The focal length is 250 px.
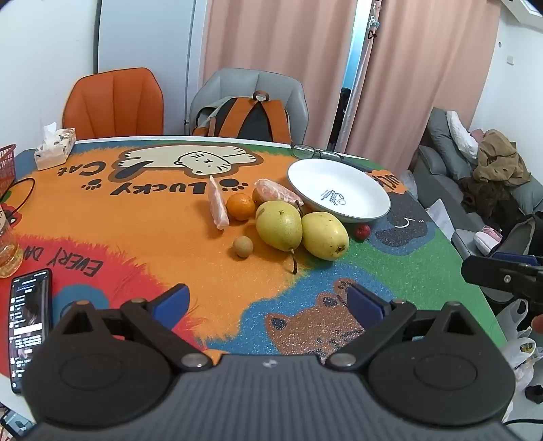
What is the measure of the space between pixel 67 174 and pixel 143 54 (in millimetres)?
827

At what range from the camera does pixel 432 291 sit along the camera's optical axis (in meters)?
0.334

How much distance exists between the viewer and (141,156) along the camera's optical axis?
51.1 cm

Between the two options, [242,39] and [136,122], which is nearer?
[136,122]

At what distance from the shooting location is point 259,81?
933 millimetres

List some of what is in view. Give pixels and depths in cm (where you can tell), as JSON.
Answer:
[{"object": "small brown round fruit", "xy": [242, 246], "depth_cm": 32.4}, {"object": "backpack", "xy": [244, 119], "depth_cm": 84.6}, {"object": "tissue pack", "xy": [54, 149]}, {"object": "sofa", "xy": [446, 185], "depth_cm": 161.9}, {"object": "empty white plate", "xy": [339, 189], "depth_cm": 50.9}, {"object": "small red fruit", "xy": [362, 232], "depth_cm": 39.1}]

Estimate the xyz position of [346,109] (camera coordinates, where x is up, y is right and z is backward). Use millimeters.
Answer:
(875, 581, -1690)

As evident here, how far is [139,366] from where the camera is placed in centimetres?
5.2

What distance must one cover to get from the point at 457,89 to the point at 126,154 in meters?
2.557

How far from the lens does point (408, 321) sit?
0.252 ft

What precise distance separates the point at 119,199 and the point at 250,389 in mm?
430

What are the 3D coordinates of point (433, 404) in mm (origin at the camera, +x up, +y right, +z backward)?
(-40, 37, -37)

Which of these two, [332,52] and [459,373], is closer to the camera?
[459,373]

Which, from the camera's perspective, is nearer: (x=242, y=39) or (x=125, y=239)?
(x=125, y=239)

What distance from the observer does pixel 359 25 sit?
4.131 feet

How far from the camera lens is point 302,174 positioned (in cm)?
49.6

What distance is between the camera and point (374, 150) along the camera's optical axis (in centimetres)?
186.2

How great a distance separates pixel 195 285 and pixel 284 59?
1.601 metres
